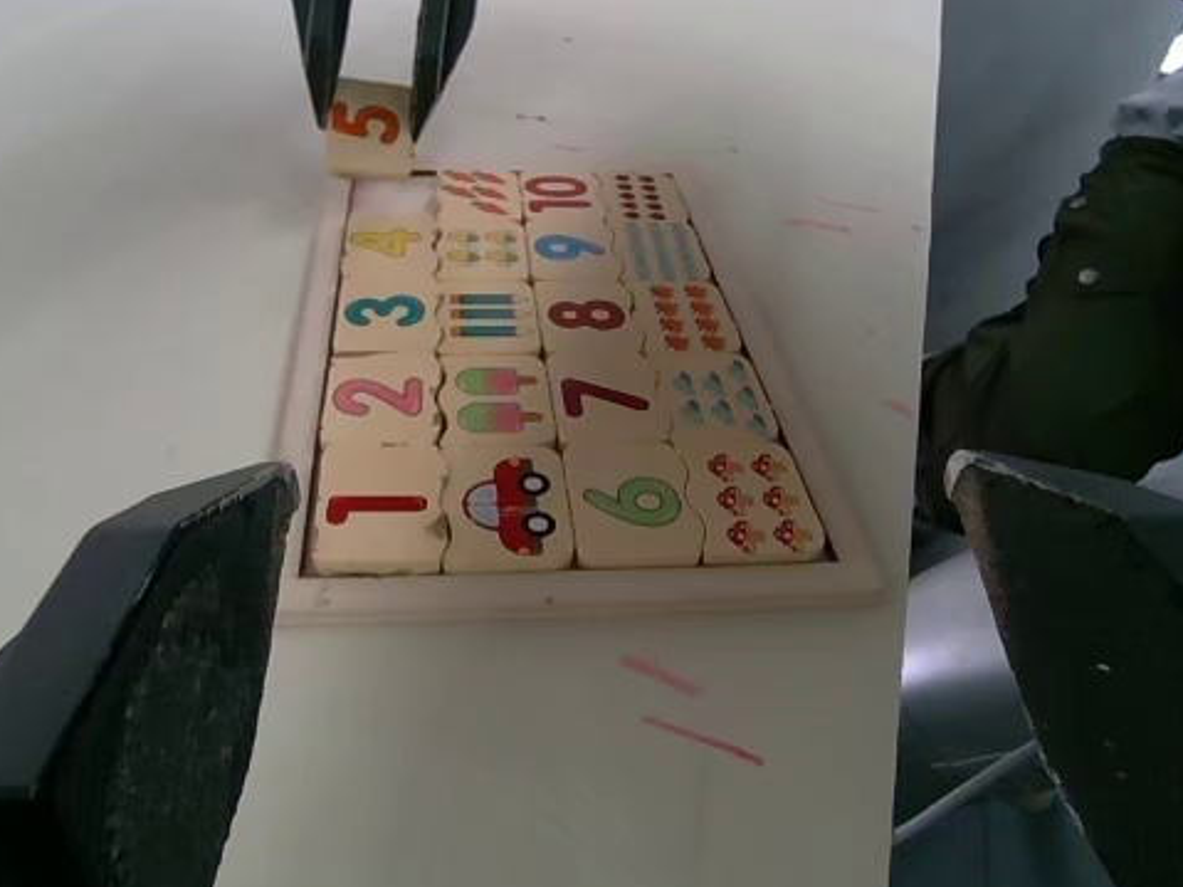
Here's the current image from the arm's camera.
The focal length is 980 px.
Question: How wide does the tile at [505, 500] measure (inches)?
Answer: 1.1 inches

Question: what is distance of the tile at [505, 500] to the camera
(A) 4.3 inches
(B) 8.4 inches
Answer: B

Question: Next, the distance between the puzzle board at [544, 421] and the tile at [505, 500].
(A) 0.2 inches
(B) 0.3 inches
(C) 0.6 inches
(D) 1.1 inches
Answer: D

